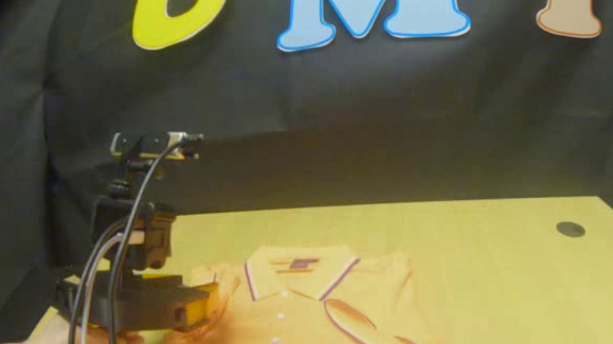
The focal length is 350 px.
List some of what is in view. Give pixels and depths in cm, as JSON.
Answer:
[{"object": "shirt", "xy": [321, 341], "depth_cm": 33.7}]

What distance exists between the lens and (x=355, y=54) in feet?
1.932

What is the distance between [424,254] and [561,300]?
21.7cm

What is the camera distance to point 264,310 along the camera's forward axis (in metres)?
0.409

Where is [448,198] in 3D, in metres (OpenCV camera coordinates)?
(0.278, 0.056, 0.622)

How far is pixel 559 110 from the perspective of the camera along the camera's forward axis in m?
0.506

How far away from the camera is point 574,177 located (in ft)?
1.739

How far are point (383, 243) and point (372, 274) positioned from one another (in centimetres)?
10.1

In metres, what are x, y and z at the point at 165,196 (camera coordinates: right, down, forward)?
(-0.360, 0.047, 0.795)

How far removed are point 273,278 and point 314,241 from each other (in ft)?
0.400

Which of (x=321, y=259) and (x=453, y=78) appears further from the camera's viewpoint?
(x=453, y=78)

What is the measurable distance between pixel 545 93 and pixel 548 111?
0.042 metres

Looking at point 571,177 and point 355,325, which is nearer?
point 355,325

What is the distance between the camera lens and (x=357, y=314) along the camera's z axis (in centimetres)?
34.5

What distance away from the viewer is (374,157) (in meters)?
0.636

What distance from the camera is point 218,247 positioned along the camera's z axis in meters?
0.610

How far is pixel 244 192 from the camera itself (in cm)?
73.3

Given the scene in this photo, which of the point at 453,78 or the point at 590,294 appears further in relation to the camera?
the point at 453,78
